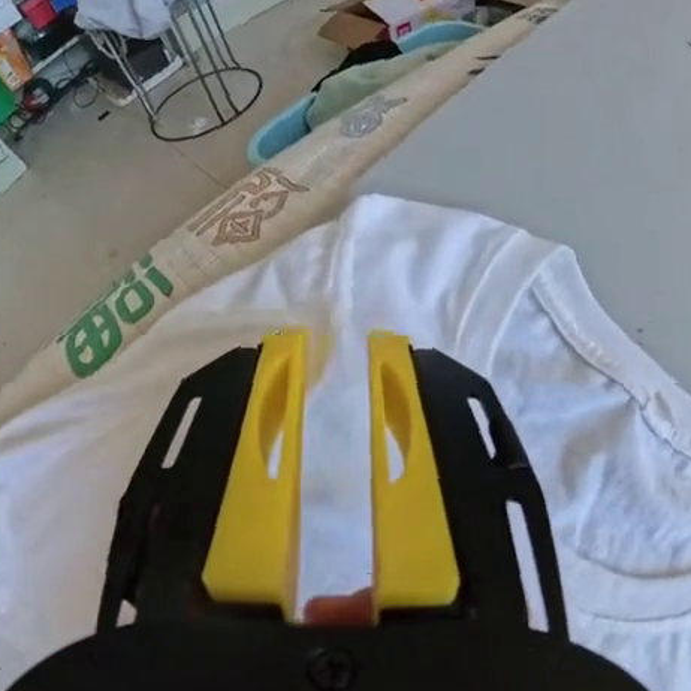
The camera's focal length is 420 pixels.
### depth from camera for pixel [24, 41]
1.214 metres

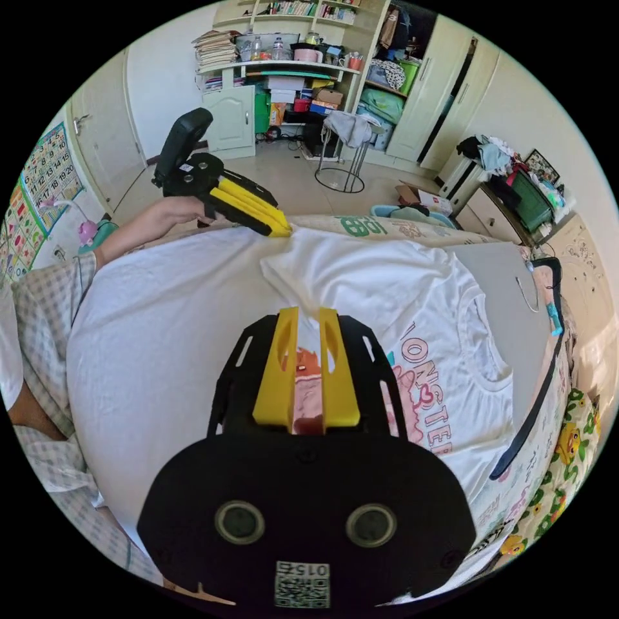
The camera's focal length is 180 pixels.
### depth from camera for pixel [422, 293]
0.250 metres

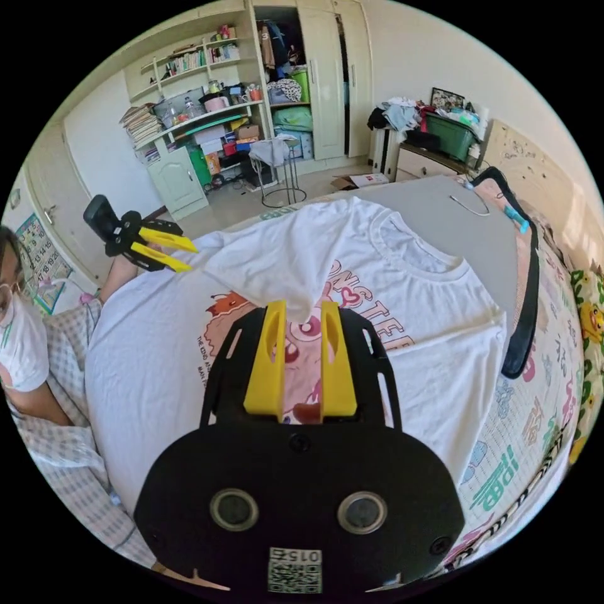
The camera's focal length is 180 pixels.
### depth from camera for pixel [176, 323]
0.230 metres

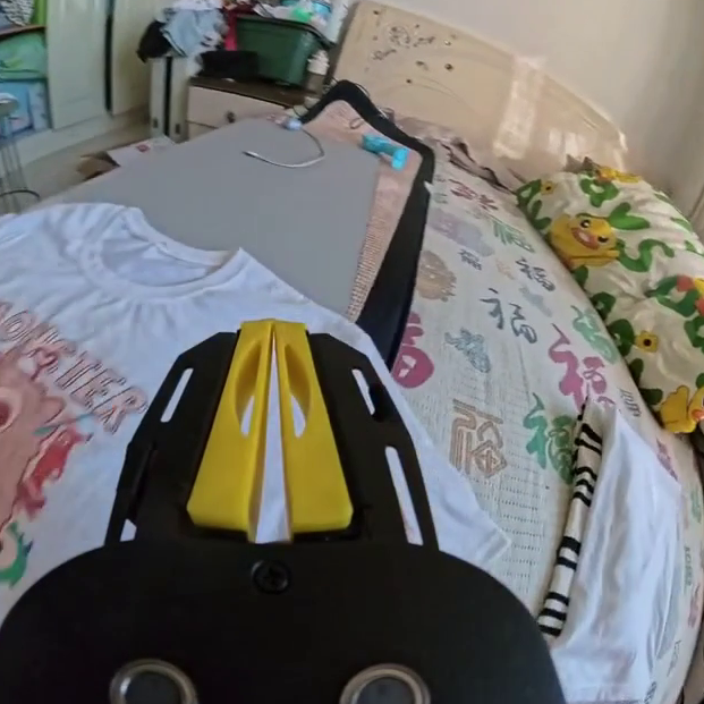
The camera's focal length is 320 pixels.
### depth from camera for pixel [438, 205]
0.796 metres

